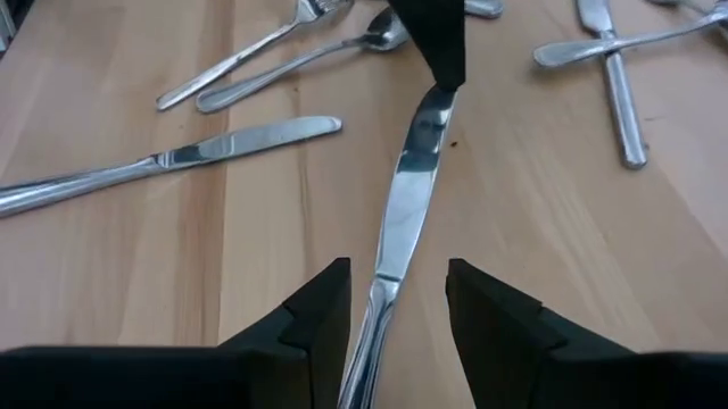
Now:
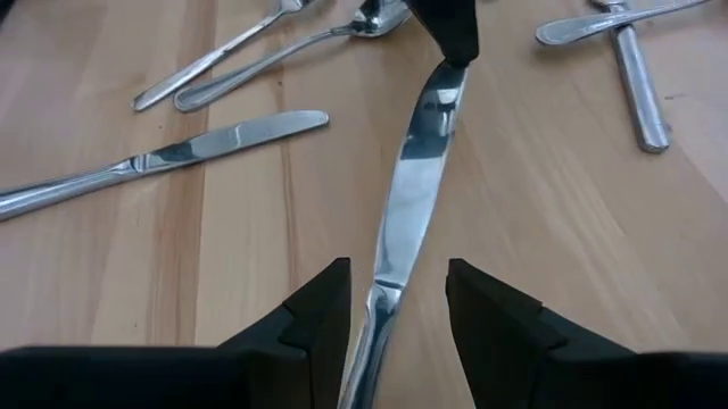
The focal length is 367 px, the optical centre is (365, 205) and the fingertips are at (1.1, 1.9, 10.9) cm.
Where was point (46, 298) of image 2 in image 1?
[77, 286]
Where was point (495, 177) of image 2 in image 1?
[490, 184]
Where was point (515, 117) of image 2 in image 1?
[511, 130]
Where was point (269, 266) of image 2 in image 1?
[287, 261]
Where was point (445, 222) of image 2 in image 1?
[444, 224]
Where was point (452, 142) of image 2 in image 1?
[442, 158]
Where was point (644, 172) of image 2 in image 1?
[624, 185]
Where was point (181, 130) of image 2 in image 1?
[202, 130]
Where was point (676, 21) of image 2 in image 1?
[658, 48]
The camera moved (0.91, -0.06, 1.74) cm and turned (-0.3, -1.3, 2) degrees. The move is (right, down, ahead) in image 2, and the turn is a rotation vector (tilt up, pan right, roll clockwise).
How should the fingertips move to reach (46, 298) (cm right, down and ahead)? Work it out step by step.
Same point in image 1: (77, 286)
Lens distortion: small
Corrected for the turn = (77, 286) rotated by (0.3, 1.3, -2) degrees = (93, 292)
Shift in x = 93 − 46 = 47 px
Pixels from centre = 93 − 365 = -272 px
Depth = (focal length × move right − pixels from centre × move ahead) / shift = (367 × 0.91 − (-272) × 1.74) / 47 = (333.97 − (-473.28)) / 47 = 807.25 / 47 = 17.2 cm
Right of the camera ≈ -15.2 cm
Down from the camera ≈ 4.4 cm
Offset = (right, down, depth) − fingertips = (-15.2, 4.4, 17.2) − (1.1, 1.9, 10.9) = (-16.3, 2.5, 6.3) cm
Between the fingers? no
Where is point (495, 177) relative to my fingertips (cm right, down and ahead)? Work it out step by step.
Same point in image 1: (490, 184)
Lens distortion: small
Corrected for the turn = (490, 184) rotated by (0.3, 1.3, -2) degrees = (499, 177)
Shift in x = 499 − 495 = 4 px, too small to triangulate
Estimated depth ≈ 17.3 cm
Right of the camera = (x − centre x) × depth / focal length = (495 − 365) × 17.3 / 367 = 6.1 cm
Down from the camera = (y − centre y) × depth / focal length = (177 − 205) × 17.3 / 367 = -1.3 cm
Offset = (right, down, depth) − fingertips = (6.1, -1.3, 17.3) − (1.1, 1.9, 10.9) = (5.0, -3.2, 6.4) cm
Between the fingers? no
